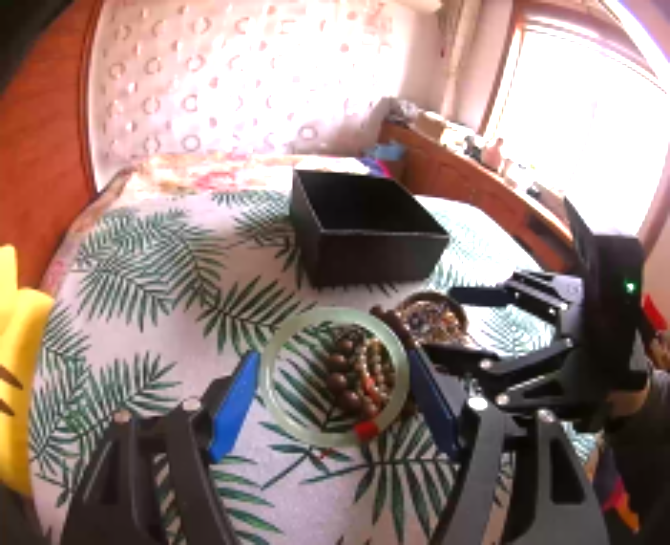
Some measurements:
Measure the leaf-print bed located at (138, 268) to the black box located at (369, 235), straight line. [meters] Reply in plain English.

Close to 0.210 m.

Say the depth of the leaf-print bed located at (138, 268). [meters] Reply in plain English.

0.189 m.

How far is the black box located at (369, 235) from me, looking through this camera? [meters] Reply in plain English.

The depth is 0.191 m.

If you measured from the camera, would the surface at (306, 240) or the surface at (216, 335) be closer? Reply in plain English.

The surface at (216, 335) is closest.

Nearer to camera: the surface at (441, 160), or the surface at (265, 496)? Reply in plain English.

I'd say the surface at (265, 496).

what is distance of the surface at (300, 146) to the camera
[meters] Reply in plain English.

1.890 m from the camera.

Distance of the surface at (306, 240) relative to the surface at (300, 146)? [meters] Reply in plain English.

It's about 2.021 m.

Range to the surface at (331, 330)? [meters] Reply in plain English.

I'd say 0.190 m.

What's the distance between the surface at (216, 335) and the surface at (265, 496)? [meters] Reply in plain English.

Estimated: 0.112 m.

